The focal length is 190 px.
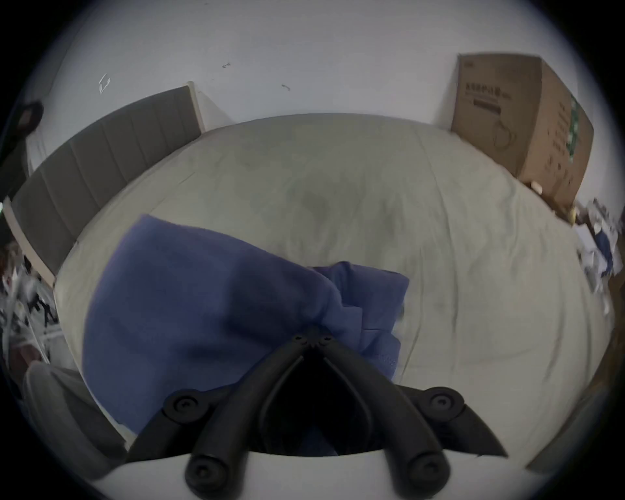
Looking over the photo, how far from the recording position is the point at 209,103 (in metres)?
0.794

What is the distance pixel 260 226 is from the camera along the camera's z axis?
0.175m

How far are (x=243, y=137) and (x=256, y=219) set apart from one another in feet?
1.205

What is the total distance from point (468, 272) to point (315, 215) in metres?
0.154

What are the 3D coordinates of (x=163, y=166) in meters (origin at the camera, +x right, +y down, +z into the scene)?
(-0.427, -0.241, 0.386)

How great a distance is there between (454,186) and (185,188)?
42.9 centimetres

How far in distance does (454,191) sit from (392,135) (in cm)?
24.9

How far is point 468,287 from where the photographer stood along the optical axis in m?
0.116

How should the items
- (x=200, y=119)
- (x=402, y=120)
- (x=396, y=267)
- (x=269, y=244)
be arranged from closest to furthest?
1. (x=396, y=267)
2. (x=269, y=244)
3. (x=402, y=120)
4. (x=200, y=119)

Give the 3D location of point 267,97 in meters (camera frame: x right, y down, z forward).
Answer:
(-0.250, -0.848, 0.780)

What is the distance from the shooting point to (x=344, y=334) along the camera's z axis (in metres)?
0.098

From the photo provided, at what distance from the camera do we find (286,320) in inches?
4.02

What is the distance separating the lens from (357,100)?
74.2 centimetres

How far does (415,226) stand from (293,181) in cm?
15.3

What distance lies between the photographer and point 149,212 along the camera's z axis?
227mm

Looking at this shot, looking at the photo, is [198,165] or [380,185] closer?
[380,185]

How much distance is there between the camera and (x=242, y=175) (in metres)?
0.251

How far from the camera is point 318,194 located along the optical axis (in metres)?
0.202

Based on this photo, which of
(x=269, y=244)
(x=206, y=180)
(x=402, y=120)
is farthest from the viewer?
(x=402, y=120)

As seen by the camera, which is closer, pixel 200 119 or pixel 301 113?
pixel 301 113

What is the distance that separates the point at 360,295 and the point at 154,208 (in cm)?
33.5

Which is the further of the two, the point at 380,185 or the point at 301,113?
the point at 301,113

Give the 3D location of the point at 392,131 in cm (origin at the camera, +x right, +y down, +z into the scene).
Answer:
(20.6, -30.6, 38.7)
